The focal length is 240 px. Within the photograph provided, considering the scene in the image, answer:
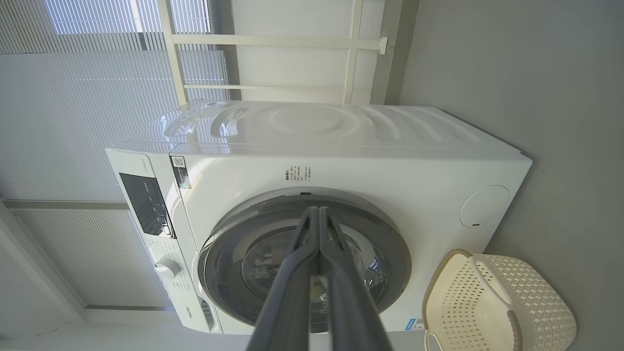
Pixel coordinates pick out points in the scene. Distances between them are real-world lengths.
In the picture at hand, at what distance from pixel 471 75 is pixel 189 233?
0.817 m

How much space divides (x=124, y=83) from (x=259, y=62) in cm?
60.4

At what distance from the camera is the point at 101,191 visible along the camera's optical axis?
4.239 ft

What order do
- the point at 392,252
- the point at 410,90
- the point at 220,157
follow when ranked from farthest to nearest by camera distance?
the point at 410,90
the point at 392,252
the point at 220,157

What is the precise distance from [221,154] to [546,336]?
0.574 metres

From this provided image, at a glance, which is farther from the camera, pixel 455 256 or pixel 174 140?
pixel 455 256

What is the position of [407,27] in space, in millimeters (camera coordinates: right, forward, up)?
(384, 938, 590)

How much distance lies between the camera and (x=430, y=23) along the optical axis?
2.819 ft

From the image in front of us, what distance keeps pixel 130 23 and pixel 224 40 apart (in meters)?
0.391

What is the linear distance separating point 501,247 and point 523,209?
104mm

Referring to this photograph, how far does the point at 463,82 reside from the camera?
683 mm

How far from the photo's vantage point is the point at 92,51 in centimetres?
96.7

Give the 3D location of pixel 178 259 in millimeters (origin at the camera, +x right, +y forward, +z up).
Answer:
(-298, 531, -188)

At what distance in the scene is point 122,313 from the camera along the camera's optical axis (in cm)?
174.3

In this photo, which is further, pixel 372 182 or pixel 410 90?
pixel 410 90

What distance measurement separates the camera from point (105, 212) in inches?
52.43

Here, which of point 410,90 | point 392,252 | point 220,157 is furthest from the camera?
point 410,90

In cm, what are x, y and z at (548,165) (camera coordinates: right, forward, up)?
(45.1, 43.8, 2.0)

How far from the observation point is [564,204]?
0.409 meters

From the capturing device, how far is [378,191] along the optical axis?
18.19 inches

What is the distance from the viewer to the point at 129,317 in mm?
1725

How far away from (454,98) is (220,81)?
94.4 centimetres
